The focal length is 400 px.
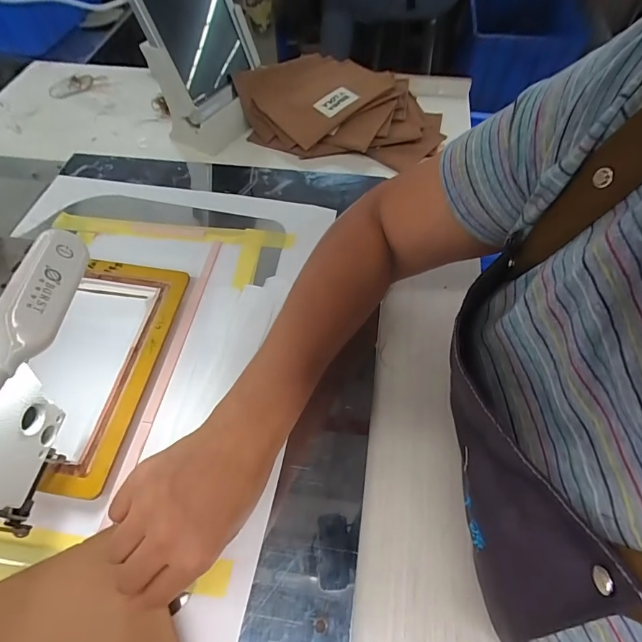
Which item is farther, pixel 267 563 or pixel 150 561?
pixel 267 563

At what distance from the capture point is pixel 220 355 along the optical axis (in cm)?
39.0

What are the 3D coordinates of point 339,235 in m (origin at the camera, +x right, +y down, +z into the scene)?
(0.016, -0.075, 0.355)

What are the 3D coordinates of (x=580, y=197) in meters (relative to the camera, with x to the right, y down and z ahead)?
(0.152, -0.073, 0.237)

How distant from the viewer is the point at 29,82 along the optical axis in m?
0.725

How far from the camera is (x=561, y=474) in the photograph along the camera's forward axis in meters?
0.223

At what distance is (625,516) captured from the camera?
0.192 m

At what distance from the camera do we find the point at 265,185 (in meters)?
0.545

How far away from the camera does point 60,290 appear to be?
22.7 cm

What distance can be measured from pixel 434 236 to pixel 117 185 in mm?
428

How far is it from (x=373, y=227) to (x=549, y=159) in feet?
0.464

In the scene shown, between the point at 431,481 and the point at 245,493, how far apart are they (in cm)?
17.6

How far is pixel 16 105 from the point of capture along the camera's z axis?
0.676 m

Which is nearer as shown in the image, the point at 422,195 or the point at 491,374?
the point at 491,374

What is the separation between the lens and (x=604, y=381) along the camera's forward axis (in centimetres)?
21.6

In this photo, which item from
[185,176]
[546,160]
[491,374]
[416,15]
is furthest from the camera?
[416,15]

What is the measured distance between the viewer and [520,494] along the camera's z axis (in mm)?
231

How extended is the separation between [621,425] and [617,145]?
150 millimetres

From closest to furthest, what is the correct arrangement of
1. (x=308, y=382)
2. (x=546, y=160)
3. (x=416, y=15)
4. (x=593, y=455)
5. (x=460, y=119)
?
1. (x=593, y=455)
2. (x=546, y=160)
3. (x=308, y=382)
4. (x=460, y=119)
5. (x=416, y=15)

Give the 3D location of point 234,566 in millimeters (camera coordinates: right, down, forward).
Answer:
(-65, 185, 298)

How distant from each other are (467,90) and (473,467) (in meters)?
0.644

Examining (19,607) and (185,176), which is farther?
(185,176)

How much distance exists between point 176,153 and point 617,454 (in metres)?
0.657
